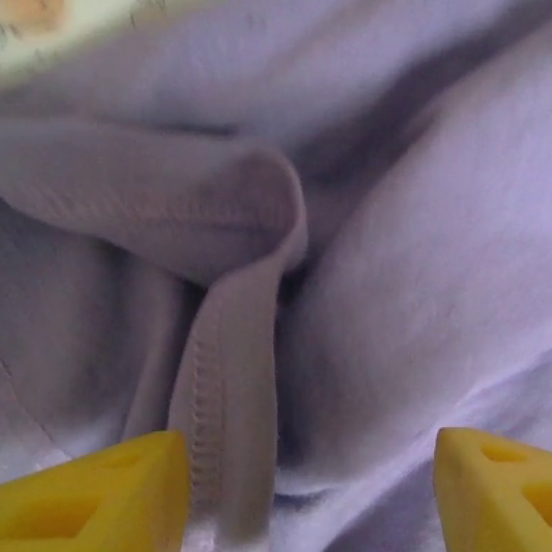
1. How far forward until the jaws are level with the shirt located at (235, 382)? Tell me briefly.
The shirt located at (235, 382): 1.9 cm.
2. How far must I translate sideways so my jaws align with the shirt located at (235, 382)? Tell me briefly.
Something like 1.5 cm left.
